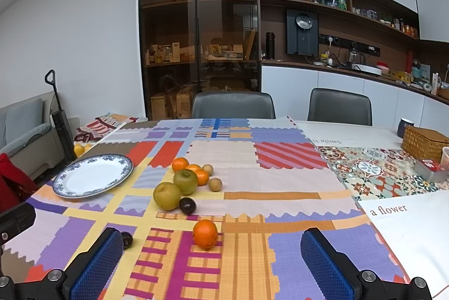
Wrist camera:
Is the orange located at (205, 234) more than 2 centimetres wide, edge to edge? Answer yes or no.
yes
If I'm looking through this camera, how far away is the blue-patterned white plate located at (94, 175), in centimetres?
about 49.4 centimetres
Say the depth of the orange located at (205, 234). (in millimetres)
about 284 millimetres
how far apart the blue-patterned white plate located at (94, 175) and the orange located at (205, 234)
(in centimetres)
about 36.5 centimetres
